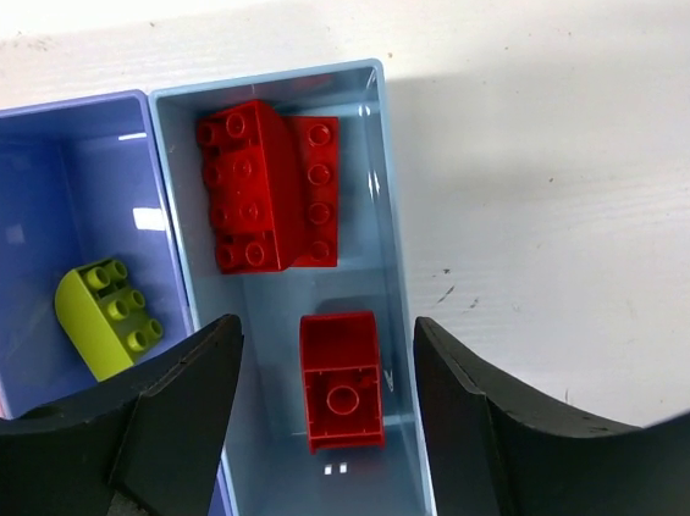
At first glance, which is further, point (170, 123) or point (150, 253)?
point (150, 253)

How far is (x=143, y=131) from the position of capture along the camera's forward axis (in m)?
0.214

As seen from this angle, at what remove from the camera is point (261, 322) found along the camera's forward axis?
23.1 cm

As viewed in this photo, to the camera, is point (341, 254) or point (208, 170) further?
point (341, 254)

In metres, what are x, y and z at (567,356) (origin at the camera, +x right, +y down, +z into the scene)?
(0.112, 0.050, 0.240)

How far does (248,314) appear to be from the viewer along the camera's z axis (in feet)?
0.752

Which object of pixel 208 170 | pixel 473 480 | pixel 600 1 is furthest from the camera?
pixel 600 1

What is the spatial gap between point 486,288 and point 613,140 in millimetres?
90

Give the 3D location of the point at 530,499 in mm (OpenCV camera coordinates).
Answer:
(22, 29, 57)

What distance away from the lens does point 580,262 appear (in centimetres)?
23.2

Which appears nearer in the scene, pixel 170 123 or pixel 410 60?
pixel 170 123

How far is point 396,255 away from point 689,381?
189 mm

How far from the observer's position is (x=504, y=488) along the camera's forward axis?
0.211 feet

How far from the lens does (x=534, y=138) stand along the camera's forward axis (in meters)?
0.223

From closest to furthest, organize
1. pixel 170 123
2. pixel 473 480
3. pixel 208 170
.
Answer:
1. pixel 473 480
2. pixel 170 123
3. pixel 208 170

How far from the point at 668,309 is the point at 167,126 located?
0.796ft

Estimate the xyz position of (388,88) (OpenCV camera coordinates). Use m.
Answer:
(0.020, -0.077, 0.219)

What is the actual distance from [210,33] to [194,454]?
18.3 cm

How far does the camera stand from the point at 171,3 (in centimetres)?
21.2

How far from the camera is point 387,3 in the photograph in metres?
0.213

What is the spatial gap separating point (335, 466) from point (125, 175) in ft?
0.538

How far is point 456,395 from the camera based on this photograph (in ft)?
0.301
